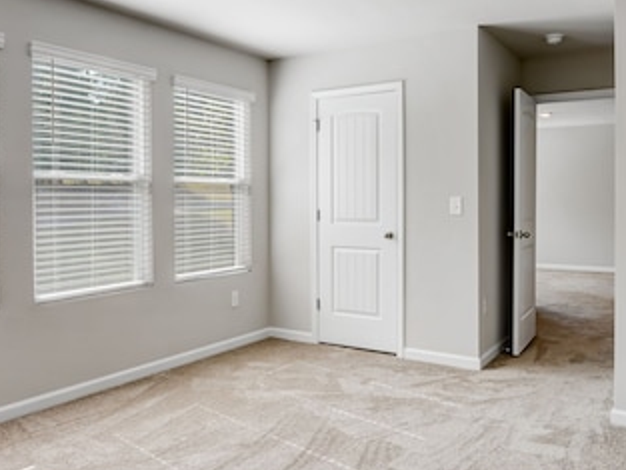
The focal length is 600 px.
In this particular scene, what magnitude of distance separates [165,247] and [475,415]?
2419 millimetres

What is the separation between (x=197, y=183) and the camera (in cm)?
471

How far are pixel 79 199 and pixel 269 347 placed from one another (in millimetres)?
2091

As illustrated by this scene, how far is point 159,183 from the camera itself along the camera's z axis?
14.3 feet

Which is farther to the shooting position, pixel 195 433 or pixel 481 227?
pixel 481 227

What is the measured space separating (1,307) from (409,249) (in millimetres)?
2827

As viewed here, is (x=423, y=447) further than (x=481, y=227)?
No

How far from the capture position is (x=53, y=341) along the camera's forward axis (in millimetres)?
3698

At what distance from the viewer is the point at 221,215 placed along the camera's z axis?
498 cm

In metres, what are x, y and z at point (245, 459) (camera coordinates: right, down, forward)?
(-0.33, 1.09, 2.97)

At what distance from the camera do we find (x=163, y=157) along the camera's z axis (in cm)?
439

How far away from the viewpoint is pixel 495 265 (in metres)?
4.68

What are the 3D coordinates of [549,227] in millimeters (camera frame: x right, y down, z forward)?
(4283, -154, 10767)

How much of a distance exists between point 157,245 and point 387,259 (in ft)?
5.85

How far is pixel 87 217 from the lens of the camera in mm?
3906

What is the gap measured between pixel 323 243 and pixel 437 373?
148 cm

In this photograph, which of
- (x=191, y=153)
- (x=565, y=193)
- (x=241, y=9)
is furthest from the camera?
(x=565, y=193)

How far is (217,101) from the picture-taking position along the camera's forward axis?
16.0ft

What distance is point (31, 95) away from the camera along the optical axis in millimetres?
3540

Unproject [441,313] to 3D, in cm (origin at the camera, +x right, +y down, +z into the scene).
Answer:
(98, 59, 456)

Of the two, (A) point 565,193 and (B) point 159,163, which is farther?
(A) point 565,193

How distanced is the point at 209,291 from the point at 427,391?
74.5 inches

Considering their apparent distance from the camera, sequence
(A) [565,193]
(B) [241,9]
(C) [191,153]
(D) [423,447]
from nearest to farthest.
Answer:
(D) [423,447], (B) [241,9], (C) [191,153], (A) [565,193]
